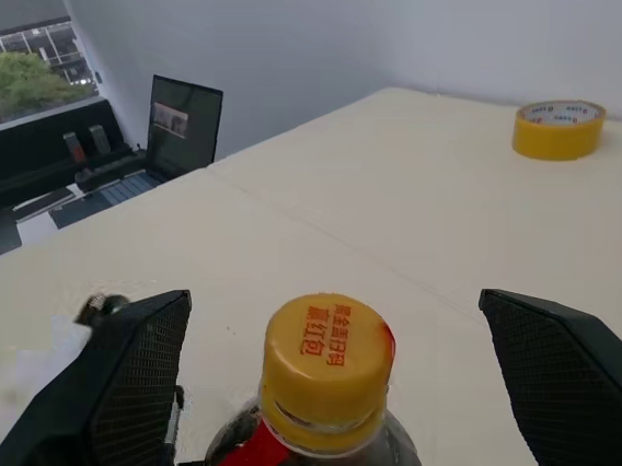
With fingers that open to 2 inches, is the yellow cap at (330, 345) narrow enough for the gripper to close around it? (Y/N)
Y

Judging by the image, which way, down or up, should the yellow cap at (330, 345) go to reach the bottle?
Down

